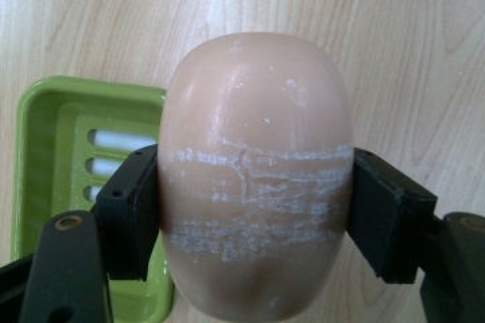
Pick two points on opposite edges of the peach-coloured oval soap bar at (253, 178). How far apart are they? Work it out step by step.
Real span ≈ 5.1 cm
Edge pixels: (159, 178), (350, 178)
Span in the image = 350 - 159 = 191 px
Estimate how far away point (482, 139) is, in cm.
15.5
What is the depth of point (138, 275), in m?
0.07
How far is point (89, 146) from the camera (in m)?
0.18
